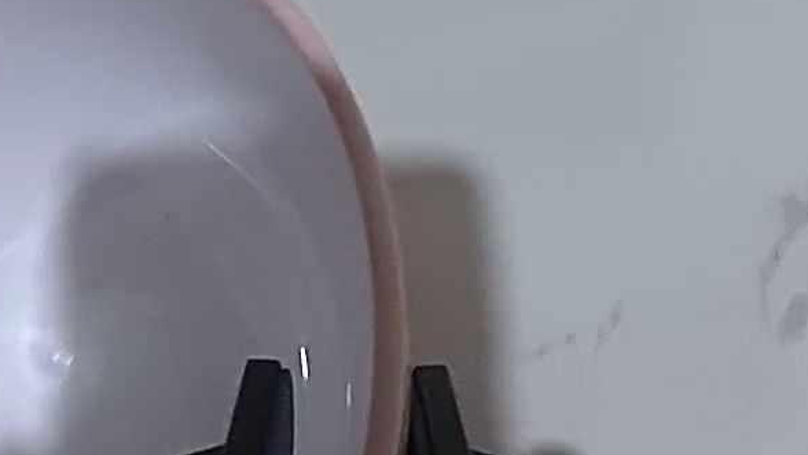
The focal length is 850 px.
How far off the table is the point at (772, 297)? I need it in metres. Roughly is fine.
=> 0.00
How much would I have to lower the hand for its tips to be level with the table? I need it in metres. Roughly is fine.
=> 0.04
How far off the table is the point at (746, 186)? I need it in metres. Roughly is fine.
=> 0.00
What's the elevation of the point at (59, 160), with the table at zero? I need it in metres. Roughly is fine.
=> 0.03
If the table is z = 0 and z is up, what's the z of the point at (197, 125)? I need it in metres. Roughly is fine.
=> 0.04
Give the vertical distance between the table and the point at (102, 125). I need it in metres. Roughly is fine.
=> 0.04
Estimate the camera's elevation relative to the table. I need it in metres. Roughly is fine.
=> 0.17
